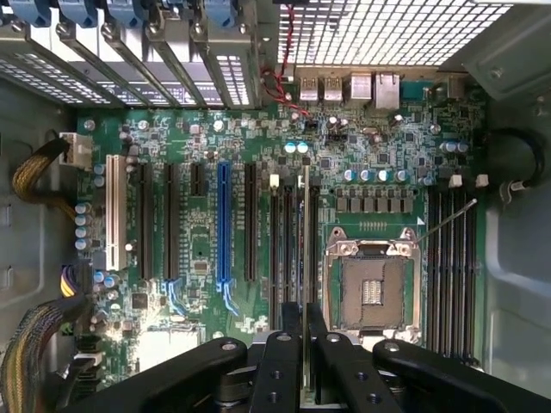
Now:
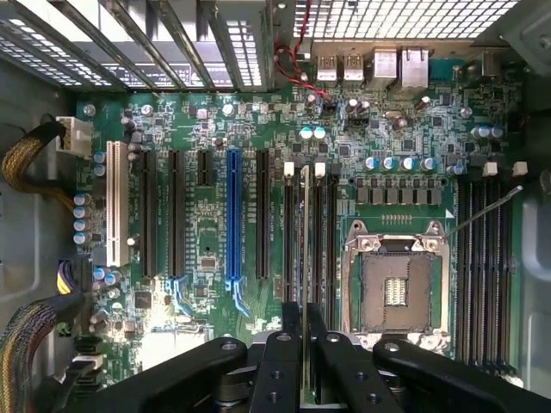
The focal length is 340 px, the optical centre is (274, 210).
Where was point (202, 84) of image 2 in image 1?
[195, 102]
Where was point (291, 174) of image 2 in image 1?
[276, 185]
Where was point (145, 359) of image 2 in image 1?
[141, 356]
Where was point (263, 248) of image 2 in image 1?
[250, 252]
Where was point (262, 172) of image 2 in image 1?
[250, 183]
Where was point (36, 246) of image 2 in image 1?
[41, 252]
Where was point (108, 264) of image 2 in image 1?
[108, 268]
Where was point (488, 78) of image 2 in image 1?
[453, 100]
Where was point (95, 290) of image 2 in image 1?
[95, 292]
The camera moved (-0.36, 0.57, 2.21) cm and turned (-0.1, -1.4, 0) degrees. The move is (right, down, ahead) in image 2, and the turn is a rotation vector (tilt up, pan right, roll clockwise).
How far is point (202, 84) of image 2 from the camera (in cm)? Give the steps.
Same point in image 1: (195, 102)
Lens distortion: small
Without the rotation = (195, 102) rotated by (0.1, 1.4, 0) degrees = (204, 102)
Shift in y = 102 - 84 = 18 px
Pixels from centre = 102 - 210 = -108 px
Depth = (focal length * move down - pixels from centre * move ahead) / shift = (340 * 0.57 - (-108) * 2.21) / 18 = (193.8 - (-238.68)) / 18 = 432.48 / 18 = 24.0 cm
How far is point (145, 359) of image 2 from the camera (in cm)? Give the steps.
Same point in image 1: (141, 356)
Lens distortion: small
Without the rotation = (141, 356) rotated by (0.1, 1.4, 0) degrees = (151, 354)
Shift in x = 151 - 145 = 6 px, too small to triangulate
Depth by eye ≈ 24.4 cm
